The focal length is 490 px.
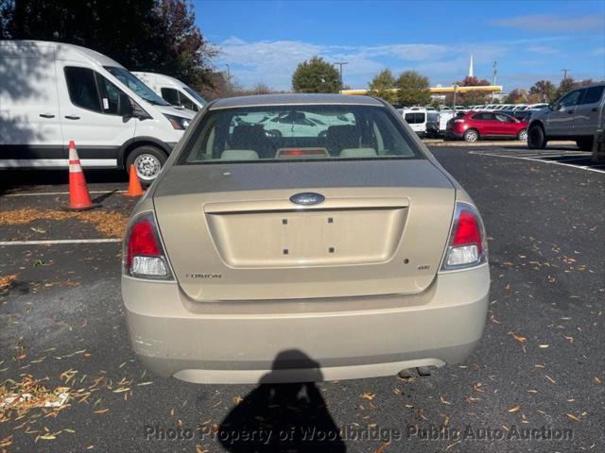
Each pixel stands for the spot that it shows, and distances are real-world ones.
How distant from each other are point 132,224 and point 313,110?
5.00ft

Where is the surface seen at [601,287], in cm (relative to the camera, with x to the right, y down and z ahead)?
(254, 52, 420)

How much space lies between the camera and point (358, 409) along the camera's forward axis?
268cm

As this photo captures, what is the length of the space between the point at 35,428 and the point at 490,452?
7.43 feet

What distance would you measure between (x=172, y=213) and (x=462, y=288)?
1.36 meters

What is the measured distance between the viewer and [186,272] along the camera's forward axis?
2205mm

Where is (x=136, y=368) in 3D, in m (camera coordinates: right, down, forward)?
(-1.03, 0.88, 3.06)

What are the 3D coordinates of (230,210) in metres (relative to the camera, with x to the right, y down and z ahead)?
(-0.32, -0.07, 2.17)

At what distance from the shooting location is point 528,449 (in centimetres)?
237

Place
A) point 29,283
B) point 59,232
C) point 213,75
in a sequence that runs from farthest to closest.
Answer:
point 213,75 > point 59,232 > point 29,283

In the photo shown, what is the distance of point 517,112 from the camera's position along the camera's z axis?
2886cm

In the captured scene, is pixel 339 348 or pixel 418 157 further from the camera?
pixel 418 157

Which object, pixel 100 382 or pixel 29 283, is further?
pixel 29 283

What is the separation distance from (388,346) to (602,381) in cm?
156

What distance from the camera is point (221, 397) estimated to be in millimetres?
2795

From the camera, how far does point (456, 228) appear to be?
2.28 metres

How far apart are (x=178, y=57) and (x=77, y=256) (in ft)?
73.0

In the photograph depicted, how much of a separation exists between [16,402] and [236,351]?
1.47 metres

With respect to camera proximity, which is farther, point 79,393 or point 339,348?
point 79,393

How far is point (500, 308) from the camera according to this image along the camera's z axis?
12.6 ft

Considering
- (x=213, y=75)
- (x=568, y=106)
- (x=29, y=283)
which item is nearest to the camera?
(x=29, y=283)

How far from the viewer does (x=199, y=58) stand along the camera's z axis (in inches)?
1075

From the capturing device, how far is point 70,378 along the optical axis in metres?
2.96
